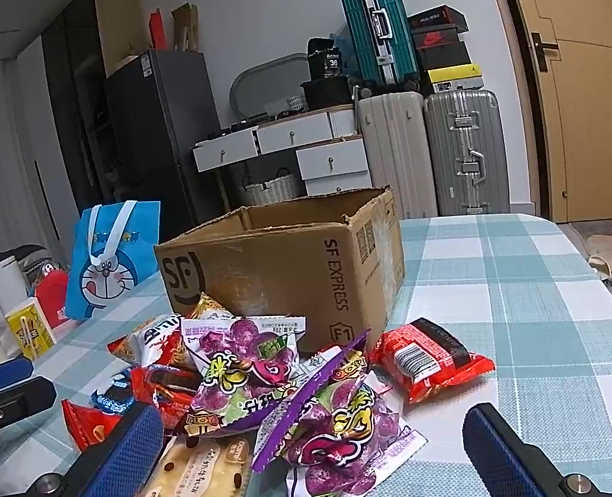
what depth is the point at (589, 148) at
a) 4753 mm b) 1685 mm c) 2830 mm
b
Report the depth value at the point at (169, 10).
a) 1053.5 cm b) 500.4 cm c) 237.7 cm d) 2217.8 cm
c
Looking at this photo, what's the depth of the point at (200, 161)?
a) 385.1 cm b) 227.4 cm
b
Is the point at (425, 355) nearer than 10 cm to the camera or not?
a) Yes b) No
b
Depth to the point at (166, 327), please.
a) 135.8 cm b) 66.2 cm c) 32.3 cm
c
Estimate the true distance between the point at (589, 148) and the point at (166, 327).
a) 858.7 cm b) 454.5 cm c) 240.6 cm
c
